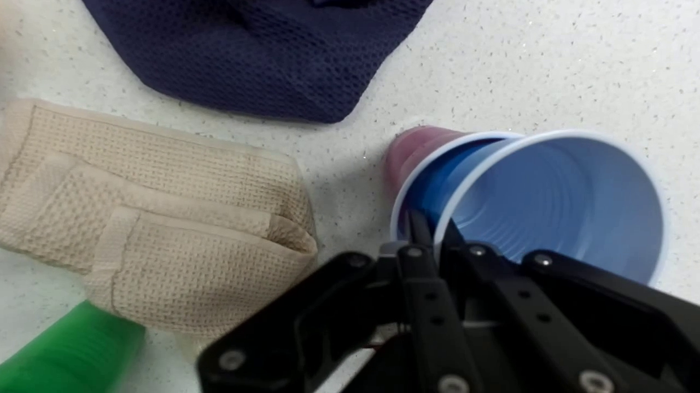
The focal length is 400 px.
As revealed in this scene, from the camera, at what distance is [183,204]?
0.283 m

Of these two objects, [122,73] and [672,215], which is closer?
[122,73]

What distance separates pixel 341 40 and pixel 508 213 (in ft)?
0.470

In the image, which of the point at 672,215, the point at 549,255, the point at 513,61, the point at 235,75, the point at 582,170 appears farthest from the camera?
the point at 672,215

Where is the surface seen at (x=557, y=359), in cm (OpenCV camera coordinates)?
(3.8, 3.0, 7.4)

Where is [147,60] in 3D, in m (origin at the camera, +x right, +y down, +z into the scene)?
(-0.131, -0.087, 0.256)

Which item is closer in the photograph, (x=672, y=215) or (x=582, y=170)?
(x=582, y=170)

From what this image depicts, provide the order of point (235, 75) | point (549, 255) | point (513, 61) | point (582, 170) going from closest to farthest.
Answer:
point (549, 255) → point (582, 170) → point (235, 75) → point (513, 61)

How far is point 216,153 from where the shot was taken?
28.7 centimetres

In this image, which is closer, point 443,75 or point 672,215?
point 443,75

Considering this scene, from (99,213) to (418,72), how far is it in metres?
0.236

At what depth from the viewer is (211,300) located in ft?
0.887

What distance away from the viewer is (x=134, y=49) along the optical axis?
0.254m

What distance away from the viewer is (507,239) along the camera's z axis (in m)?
0.232

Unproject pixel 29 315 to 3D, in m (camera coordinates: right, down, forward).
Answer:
(-0.270, 0.100, 0.335)

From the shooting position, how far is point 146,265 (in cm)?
25.9

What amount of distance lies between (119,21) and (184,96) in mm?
57

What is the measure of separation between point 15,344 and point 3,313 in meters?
0.031

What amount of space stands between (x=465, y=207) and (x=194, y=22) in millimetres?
203

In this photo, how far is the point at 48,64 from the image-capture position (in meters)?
0.269

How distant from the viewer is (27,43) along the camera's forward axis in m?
0.265

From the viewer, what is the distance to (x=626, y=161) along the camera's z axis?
6.26 inches
